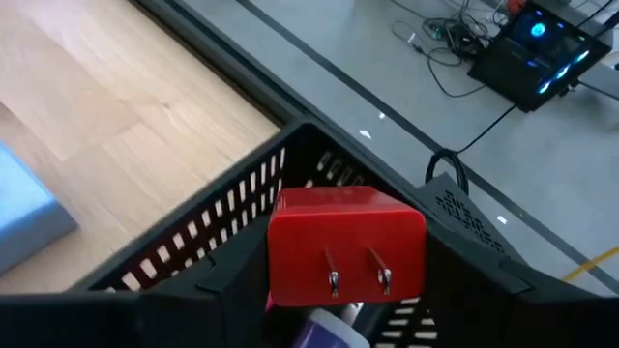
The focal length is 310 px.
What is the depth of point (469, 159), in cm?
156.3
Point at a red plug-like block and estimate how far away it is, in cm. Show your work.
Position in the image: (346, 233)
Endpoints: (268, 247), (425, 243)
Apparent size = √((425 − 268)² + (247 − 243)²) = 157 px
True size ≈ 4.5 cm
Distance from the camera = focal length × true size / apparent size = 310 × 4.5 / 157 = 8.9 cm
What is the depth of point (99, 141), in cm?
17.6
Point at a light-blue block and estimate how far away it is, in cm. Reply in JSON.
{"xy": [37, 221], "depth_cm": 12.9}
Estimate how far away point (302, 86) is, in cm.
149.9
